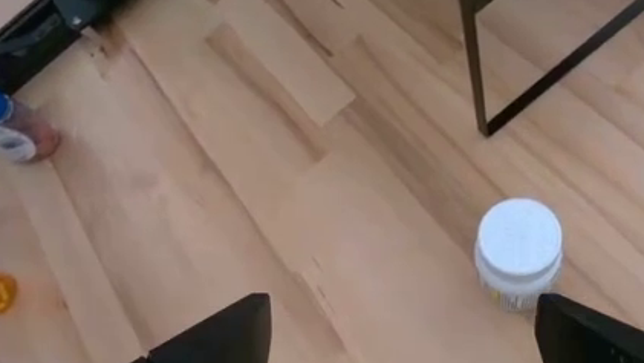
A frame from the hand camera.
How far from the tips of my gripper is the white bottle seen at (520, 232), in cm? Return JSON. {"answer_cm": 17.3}
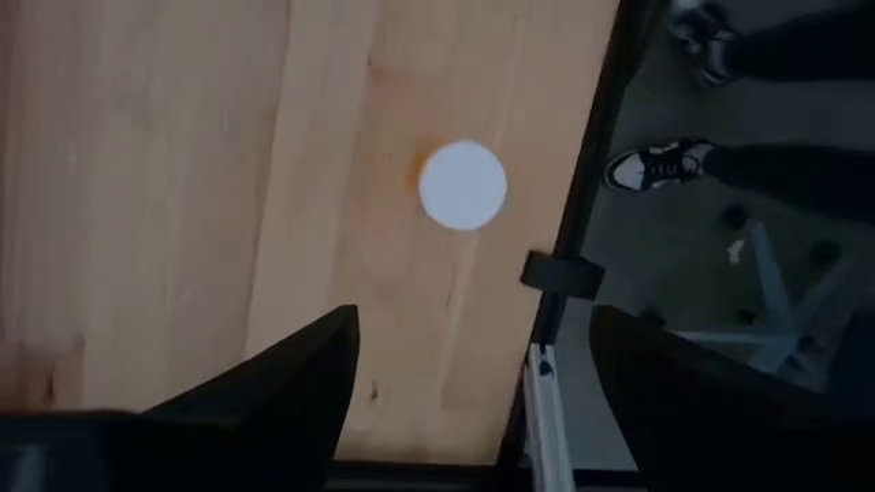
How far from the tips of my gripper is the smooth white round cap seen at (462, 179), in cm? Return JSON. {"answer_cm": 12.7}
